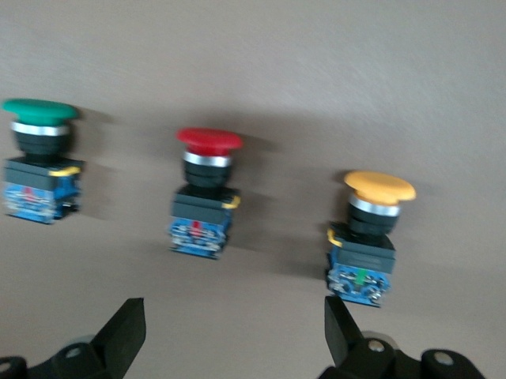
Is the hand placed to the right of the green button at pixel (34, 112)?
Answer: Yes
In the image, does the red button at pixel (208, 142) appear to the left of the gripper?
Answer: Yes
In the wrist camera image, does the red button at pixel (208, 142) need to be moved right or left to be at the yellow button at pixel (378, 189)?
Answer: right
